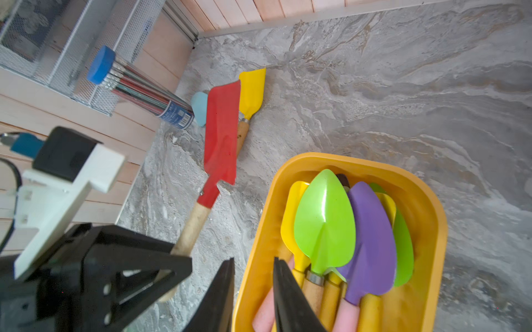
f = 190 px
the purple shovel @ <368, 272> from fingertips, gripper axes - right by 4.3 inches; down by 3.2 inches; forward by 2.2 inches
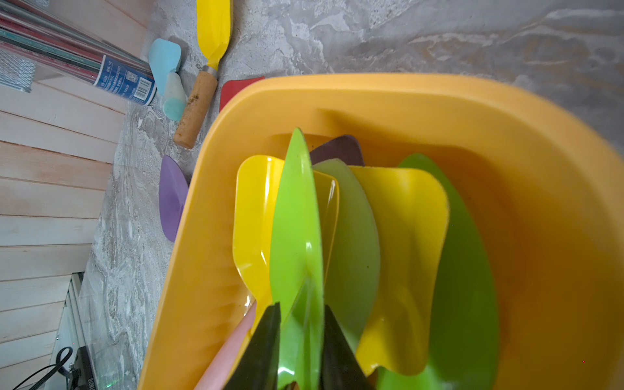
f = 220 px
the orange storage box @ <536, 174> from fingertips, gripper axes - right by 2.3 inches; up by 2.6 inches; back by 0.4 inches
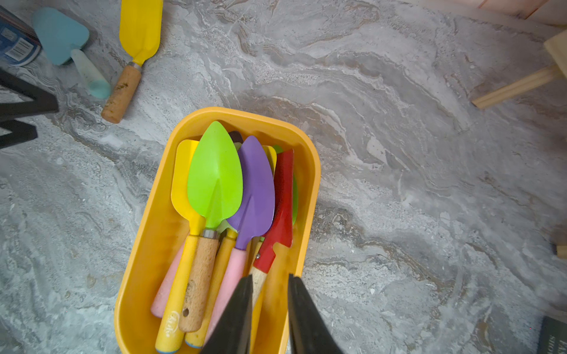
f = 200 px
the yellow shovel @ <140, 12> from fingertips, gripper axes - left by 7.9 inches; up by 6.3 inches; forward by 12.0 inches
